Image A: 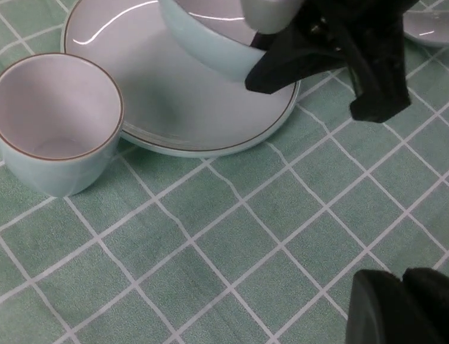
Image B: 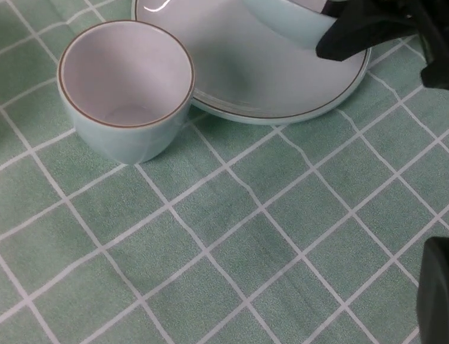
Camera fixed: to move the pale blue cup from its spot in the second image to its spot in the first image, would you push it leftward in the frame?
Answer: Yes.
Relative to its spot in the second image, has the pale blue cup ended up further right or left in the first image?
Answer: Left.
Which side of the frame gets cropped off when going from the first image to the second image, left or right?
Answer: Right.
